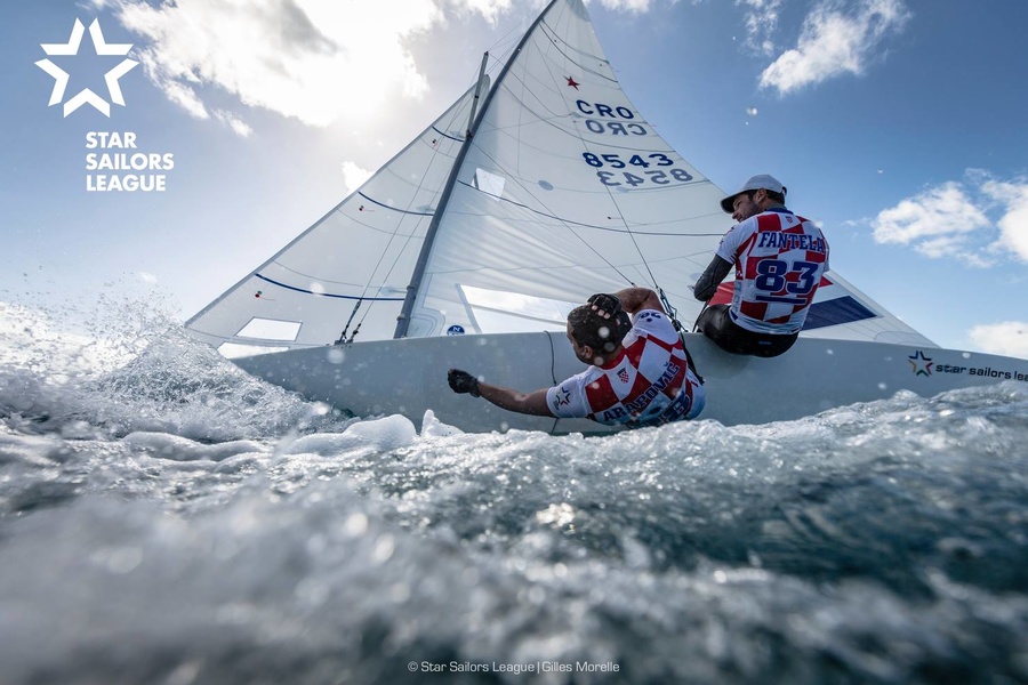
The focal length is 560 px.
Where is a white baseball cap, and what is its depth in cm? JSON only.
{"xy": [754, 186], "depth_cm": 274.0}
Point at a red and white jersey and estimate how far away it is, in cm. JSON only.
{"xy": [635, 380], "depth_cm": 218.4}
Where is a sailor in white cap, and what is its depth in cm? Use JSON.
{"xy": [762, 272], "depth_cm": 250.9}
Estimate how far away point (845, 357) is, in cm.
282.0
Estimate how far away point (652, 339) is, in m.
2.213
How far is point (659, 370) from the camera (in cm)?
219.0
